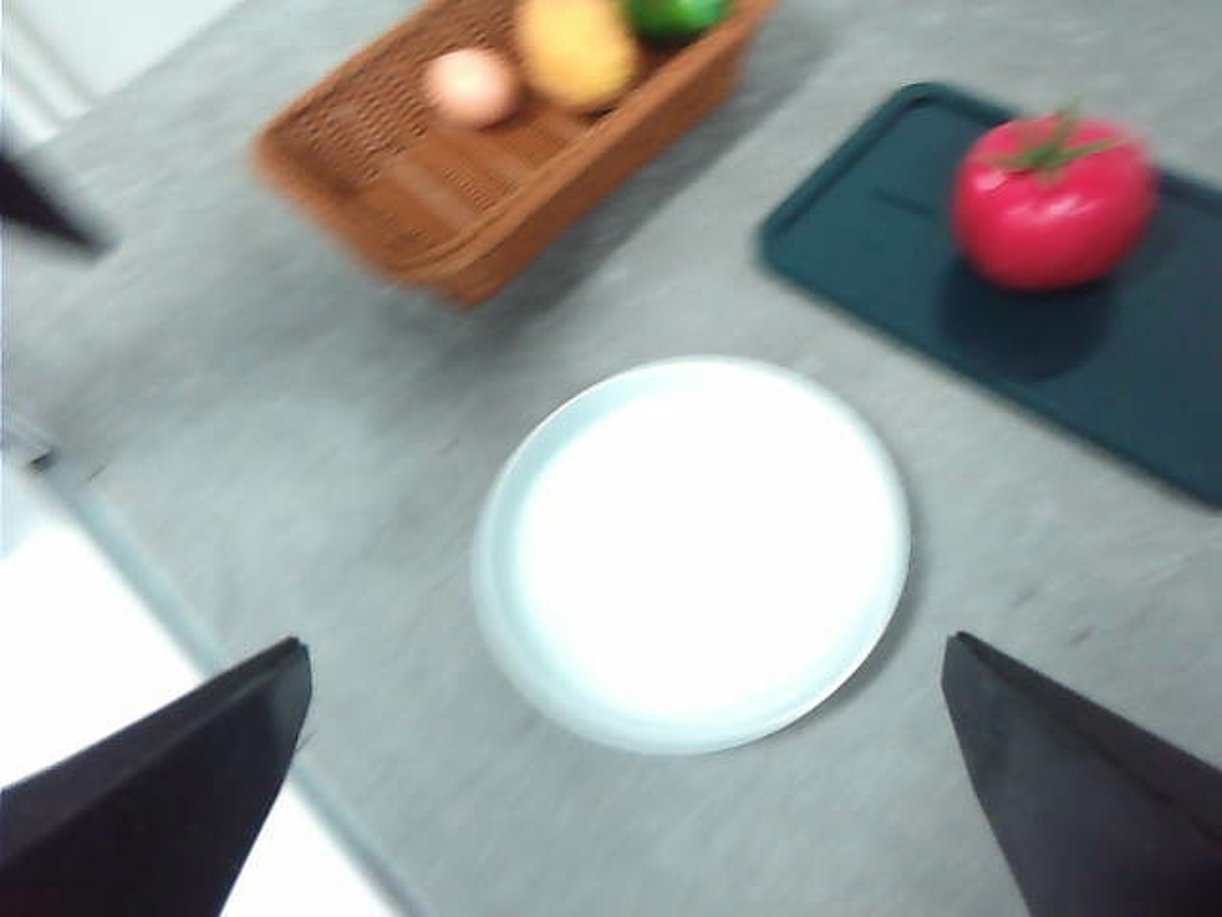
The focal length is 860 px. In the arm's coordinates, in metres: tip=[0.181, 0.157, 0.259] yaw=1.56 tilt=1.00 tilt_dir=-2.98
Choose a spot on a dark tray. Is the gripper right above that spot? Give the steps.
Dark tray: at (1114, 358)
Going straight down, the gripper lands at: (782, 901)
Error right in the picture ≈ 0.171 m
Error up in the picture ≈ 0.215 m
Picture right, in the arm's axes = (cos(yaw), sin(yaw)) = (cos(1.56), sin(1.56)) = (0.011, 1.000)
Picture up, in the arm's axes = (-sin(yaw), cos(yaw)) = (-1.000, 0.011)
Move = error right * picture right + error up * picture up = 0.171 * (0.011, 1.000) + 0.215 * (-1.000, 0.011) = (-0.213, 0.173) m
Goal = tip + move = (0.181, 0.157) + (-0.213, 0.173) = (-0.032, 0.330) m
Distance to move = sqrt((-0.213)^2 + 0.173^2) = 0.274 m
Lined up (within 0.02 m)? 0.274 >= 0.02, so no
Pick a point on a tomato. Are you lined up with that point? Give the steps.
Tomato: at (1058, 190)
Going straight down, the gripper lands at: (782, 901)
Error right in the picture ≈ 0.148 m
Error up in the picture ≈ 0.260 m
Picture right, in the arm's axes = (cos(yaw), sin(yaw)) = (cos(1.56), sin(1.56)) = (0.011, 1.000)
Picture up, in the arm's axes = (-sin(yaw), cos(yaw)) = (-1.000, 0.011)
Move = error right * picture right + error up * picture up = 0.148 * (0.011, 1.000) + 0.260 * (-1.000, 0.011) = (-0.258, 0.151) m
Goal = tip + move = (0.181, 0.157) + (-0.258, 0.151) = (-0.077, 0.308) m
Distance to move = sqrt((-0.258)^2 + 0.151^2) = 0.299 m
Lined up (within 0.02 m)? 0.299 >= 0.02, so no
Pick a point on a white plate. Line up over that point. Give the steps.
White plate: at (694, 533)
Going straight down, the gripper lands at: (782, 901)
Error right in the picture ≈ -0.024 m
Error up in the picture ≈ 0.148 m
Picture right, in the arm's axes = (cos(yaw), sin(yaw)) = (cos(1.56), sin(1.56)) = (0.011, 1.000)
Picture up, in the arm's axes = (-sin(yaw), cos(yaw)) = (-1.000, 0.011)
Move = error right * picture right + error up * picture up = -0.024 * (0.011, 1.000) + 0.148 * (-1.000, 0.011) = (-0.148, -0.022) m
Goal = tip + move = (0.181, 0.157) + (-0.148, -0.022) = (0.033, 0.135) m
Distance to move = sqrt((-0.148)^2 + (-0.022)^2) = 0.150 m
Already lined up (within 0.02 m)? 0.150 >= 0.02, so no
